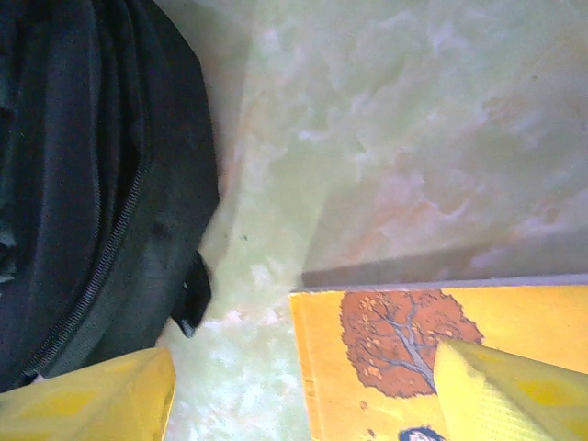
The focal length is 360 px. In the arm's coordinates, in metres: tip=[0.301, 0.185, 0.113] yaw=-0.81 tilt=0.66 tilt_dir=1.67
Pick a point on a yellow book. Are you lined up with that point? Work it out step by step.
Yellow book: pixel (395, 358)
Where the gripper would land if lowered vertically: (397, 291)
Error right in the picture ≈ -0.002 m
Error up in the picture ≈ -0.033 m
Picture right, in the arm's axes = (cos(yaw), sin(yaw)) = (cos(-0.81), sin(-0.81)) = (0.689, -0.724)
Picture up, in the arm's axes = (-sin(yaw), cos(yaw)) = (0.724, 0.689)
Move = error right * picture right + error up * picture up = -0.002 * (0.689, -0.724) + (-0.033) * (0.724, 0.689) = (-0.025, -0.021) m
Target = tip + move = (0.301, 0.185) + (-0.025, -0.021) = (0.276, 0.164) m
Distance to move = sqrt((-0.025)^2 + (-0.021)^2) = 0.033 m
Lined up (within 0.02 m)? 0.033 >= 0.02, so no
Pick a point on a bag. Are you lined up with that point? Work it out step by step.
Bag: pixel (83, 184)
Where the gripper would land if lowered vertically: (397, 291)
Error right in the picture ≈ -0.144 m
Error up in the picture ≈ 0.054 m
Picture right, in the arm's axes = (cos(yaw), sin(yaw)) = (cos(-0.81), sin(-0.81)) = (0.689, -0.724)
Picture up, in the arm's axes = (-sin(yaw), cos(yaw)) = (0.724, 0.689)
Move = error right * picture right + error up * picture up = -0.144 * (0.689, -0.724) + 0.054 * (0.724, 0.689) = (-0.060, 0.141) m
Target = tip + move = (0.301, 0.185) + (-0.060, 0.141) = (0.241, 0.326) m
Distance to move = sqrt((-0.060)^2 + 0.141^2) = 0.153 m
Lined up (within 0.02 m)? 0.153 >= 0.02, so no
